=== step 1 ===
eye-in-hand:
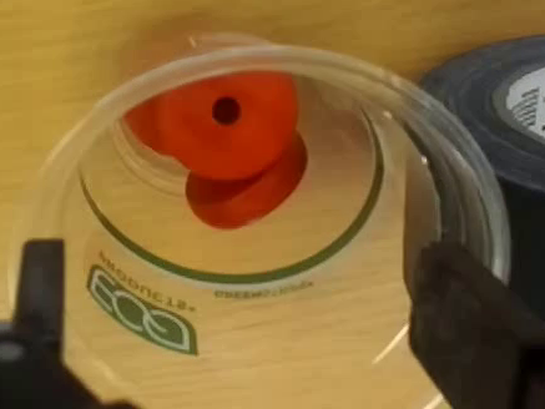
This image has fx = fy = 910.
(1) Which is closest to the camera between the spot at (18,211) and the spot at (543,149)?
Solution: spot at (543,149)
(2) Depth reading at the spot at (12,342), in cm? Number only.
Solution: 12.0
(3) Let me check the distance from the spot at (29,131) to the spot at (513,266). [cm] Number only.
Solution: 14.4
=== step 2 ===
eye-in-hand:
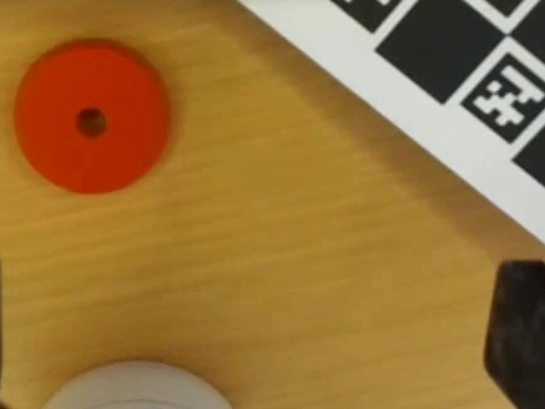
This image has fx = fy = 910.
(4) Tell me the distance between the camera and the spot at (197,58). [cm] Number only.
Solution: 21.7
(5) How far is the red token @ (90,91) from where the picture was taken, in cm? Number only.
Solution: 20.6
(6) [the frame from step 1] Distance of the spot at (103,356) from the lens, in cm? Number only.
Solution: 20.6
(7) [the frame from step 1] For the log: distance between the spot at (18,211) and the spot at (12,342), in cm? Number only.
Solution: 16.9
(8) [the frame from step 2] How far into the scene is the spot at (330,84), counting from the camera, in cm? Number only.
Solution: 22.5
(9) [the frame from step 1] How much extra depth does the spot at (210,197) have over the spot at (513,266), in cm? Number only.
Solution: 5.6
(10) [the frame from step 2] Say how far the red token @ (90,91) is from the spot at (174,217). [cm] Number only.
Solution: 4.1
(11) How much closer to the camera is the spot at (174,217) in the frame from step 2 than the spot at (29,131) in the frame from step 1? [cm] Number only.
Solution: 4.1
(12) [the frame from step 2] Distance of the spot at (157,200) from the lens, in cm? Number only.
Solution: 22.8
